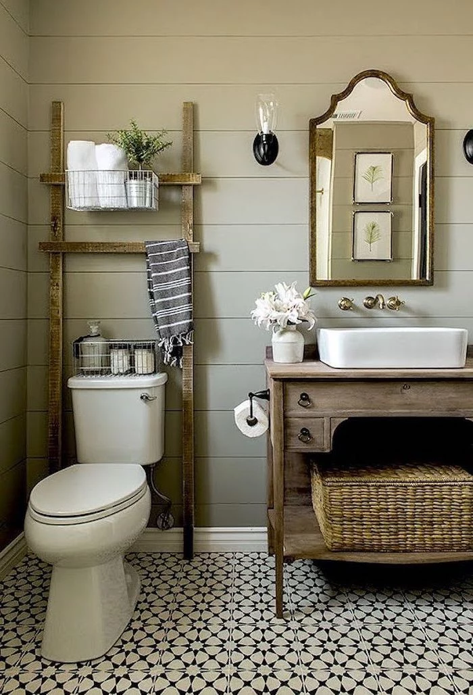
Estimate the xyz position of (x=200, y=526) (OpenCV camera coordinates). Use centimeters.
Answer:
(-16, 81, 259)

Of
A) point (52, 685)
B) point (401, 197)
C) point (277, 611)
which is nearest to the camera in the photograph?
point (52, 685)

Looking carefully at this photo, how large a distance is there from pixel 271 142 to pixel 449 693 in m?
2.02

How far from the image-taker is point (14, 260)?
2387mm

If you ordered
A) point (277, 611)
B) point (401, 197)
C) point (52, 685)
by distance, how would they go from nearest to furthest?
point (52, 685), point (277, 611), point (401, 197)

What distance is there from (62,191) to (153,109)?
0.53 m

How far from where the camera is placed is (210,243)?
8.21 feet

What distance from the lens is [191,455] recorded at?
2.50 metres

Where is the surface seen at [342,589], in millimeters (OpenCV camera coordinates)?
(412, 936, 2217)

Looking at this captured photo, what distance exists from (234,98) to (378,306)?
1097 mm

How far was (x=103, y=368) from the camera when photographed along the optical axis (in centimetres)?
243

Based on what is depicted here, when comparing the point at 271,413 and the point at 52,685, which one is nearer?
the point at 52,685

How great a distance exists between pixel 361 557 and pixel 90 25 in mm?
2441

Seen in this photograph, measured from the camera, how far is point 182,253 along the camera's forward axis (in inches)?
94.7

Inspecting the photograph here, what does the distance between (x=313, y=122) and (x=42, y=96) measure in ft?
3.87

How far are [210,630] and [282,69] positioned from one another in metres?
2.24

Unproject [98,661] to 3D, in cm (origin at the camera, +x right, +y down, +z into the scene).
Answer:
(-43, 97, 178)

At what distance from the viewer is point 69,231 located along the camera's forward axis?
2508 mm

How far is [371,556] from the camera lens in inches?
81.1

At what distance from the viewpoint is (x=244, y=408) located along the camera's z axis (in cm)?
219

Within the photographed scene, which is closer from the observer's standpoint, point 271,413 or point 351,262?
point 271,413

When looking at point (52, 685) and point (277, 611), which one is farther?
point (277, 611)

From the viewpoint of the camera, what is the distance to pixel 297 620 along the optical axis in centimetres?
200
